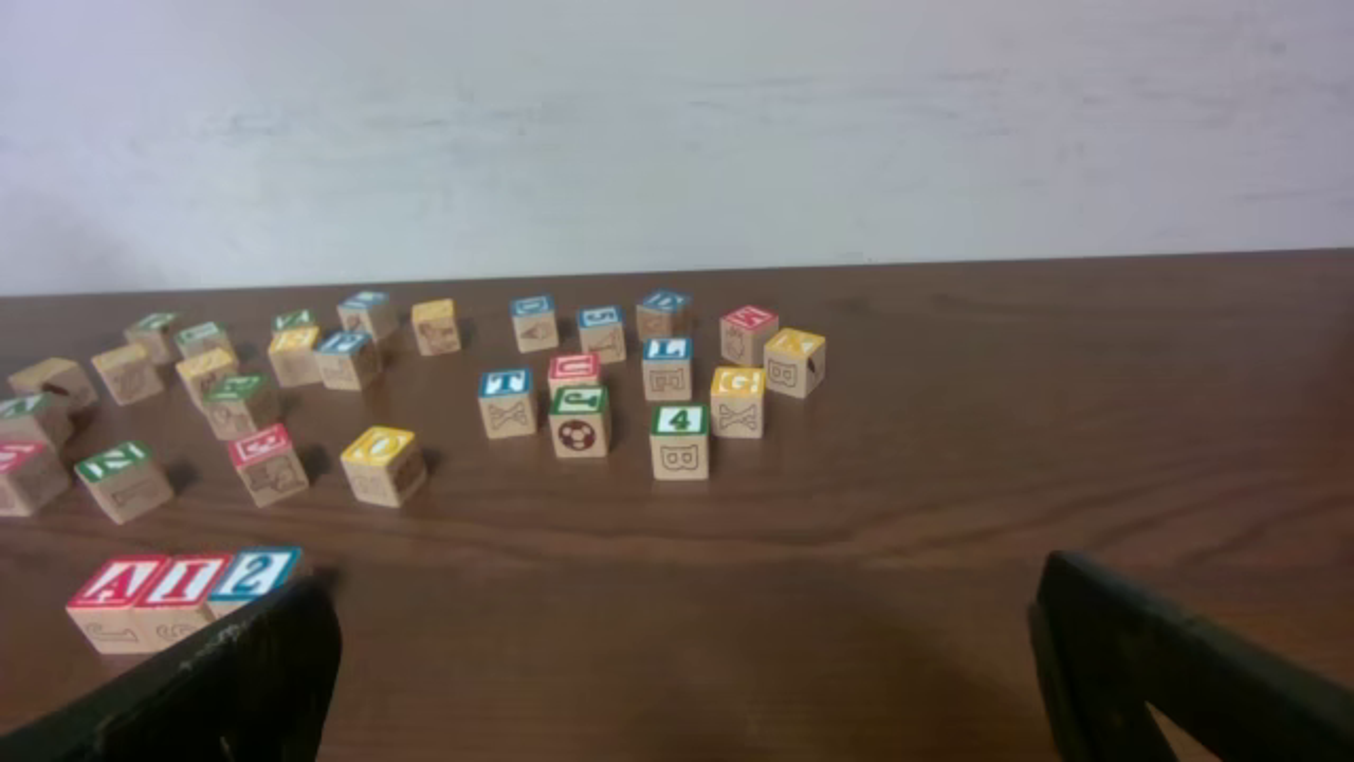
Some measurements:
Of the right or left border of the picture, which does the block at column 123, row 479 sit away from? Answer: right
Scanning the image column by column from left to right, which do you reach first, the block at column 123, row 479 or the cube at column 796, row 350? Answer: the block
